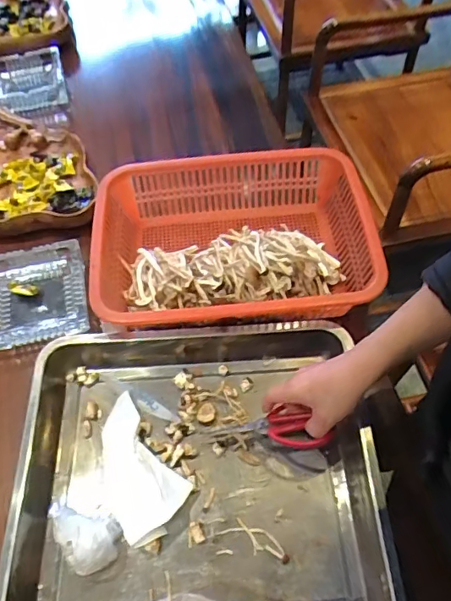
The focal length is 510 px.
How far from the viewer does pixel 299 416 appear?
0.594 meters

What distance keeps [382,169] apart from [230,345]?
36.71 inches

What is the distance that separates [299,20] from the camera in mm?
1637

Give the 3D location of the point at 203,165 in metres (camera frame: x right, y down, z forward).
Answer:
(-0.034, -0.208, 0.789)

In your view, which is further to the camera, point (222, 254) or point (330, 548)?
point (222, 254)

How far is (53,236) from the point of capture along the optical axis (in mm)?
850

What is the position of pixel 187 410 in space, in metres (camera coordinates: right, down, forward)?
(-0.048, 0.138, 0.639)

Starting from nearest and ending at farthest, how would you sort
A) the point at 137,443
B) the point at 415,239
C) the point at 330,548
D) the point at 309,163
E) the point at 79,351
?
the point at 330,548, the point at 137,443, the point at 79,351, the point at 309,163, the point at 415,239

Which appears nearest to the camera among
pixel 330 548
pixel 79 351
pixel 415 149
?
pixel 330 548

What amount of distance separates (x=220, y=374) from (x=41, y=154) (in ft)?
1.774

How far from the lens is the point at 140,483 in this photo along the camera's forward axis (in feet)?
1.888

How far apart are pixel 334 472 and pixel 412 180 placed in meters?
0.699

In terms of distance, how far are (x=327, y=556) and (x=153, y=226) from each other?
0.534m

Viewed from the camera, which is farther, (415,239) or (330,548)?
(415,239)

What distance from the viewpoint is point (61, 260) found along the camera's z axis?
78.0cm

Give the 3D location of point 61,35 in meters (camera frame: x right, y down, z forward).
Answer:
(-0.374, -0.603, 1.168)

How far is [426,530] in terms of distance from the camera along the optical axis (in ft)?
1.904

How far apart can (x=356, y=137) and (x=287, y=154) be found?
73.3 centimetres

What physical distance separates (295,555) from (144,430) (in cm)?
22.4

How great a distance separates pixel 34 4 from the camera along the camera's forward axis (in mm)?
1235

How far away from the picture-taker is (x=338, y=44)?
151.5 cm

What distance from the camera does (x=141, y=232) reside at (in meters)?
0.818
